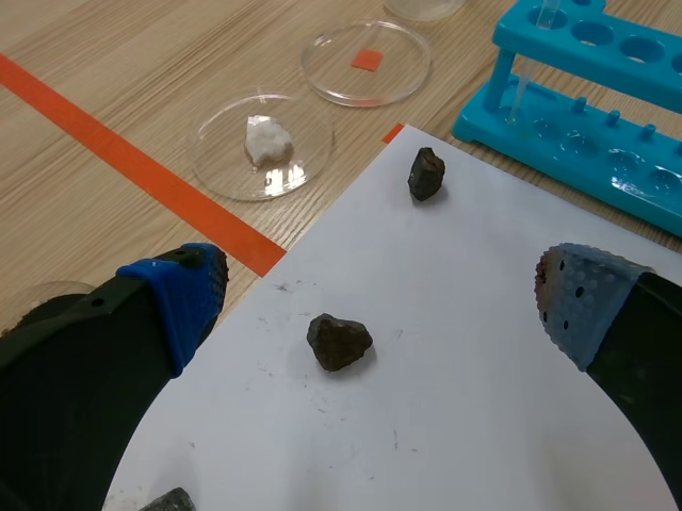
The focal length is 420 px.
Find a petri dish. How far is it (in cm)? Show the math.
Location: (327, 58)
Edges: (302, 63), (431, 63)
Size in the image = 431 - 302 = 129 px
Real size ≈ 9.2 cm
Distance = focal length * real size / size in the image = 420 * 9.2 / 129 = 30.0 cm
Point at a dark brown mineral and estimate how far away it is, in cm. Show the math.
Location: (339, 341)
Edges: (327, 314), (351, 363)
Size in the image = sqrt((351 - 327)^2 + (363 - 314)^2) = 55 px
Real size ≈ 2.4 cm
Distance = focal length * real size / size in the image = 420 * 2.4 / 55 = 18.3 cm
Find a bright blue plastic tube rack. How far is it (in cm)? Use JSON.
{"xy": [612, 159], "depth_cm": 22.8}
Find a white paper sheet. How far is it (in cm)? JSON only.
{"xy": [465, 412], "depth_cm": 18.2}
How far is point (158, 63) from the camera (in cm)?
31.4
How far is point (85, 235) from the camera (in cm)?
23.9
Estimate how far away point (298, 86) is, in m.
0.292
